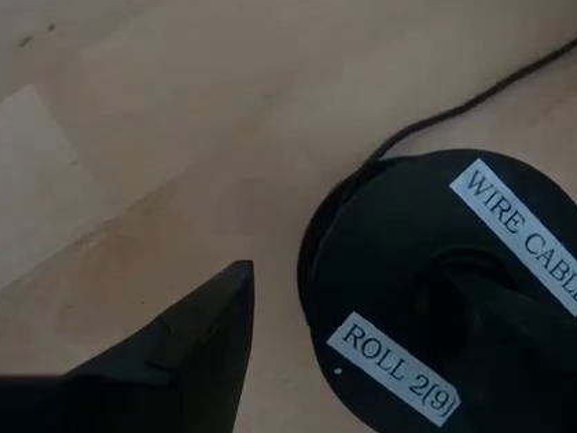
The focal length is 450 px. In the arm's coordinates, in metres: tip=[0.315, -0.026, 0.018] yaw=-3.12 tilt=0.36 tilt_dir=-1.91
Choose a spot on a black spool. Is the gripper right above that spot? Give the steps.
Black spool: at (449, 289)
Going straight down, the gripper lands at: (342, 281)
Error right in the picture ≈ 0.017 m
Error up in the picture ≈ 0.002 m
Picture right, in the arm's axes = (cos(yaw), sin(yaw)) = (cos(-3.12), sin(-3.12)) = (-1.000, -0.022)
Picture up, in the arm's axes = (-sin(yaw), cos(yaw)) = (0.022, -1.000)
Move = error right × picture right + error up × picture up = 0.017 × (-1.000, -0.022) + 0.002 × (0.022, -1.000) = (-0.017, -0.002) m
New position = tip + move = (0.315, -0.026) + (-0.017, -0.002) = (0.298, -0.028) m
Length of the move = √((-0.017)² + (-0.002)²) = 0.017 m
Lined up (within 0.02 m)? 0.017 < 0.02, so yes
